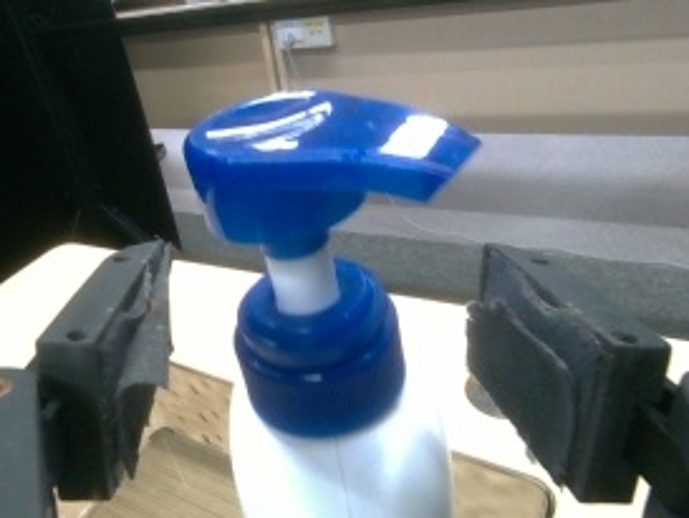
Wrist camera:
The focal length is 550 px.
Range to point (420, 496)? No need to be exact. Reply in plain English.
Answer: Around 4 inches.
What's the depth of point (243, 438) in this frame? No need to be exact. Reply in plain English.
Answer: 5 inches from the camera.
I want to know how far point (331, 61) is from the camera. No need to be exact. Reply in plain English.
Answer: The camera is 58 inches from point (331, 61).
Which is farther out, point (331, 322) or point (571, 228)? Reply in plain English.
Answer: It would be point (571, 228).
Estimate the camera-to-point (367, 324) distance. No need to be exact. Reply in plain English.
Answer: Approximately 4 inches.
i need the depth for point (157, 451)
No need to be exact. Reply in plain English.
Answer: 15 inches or so.
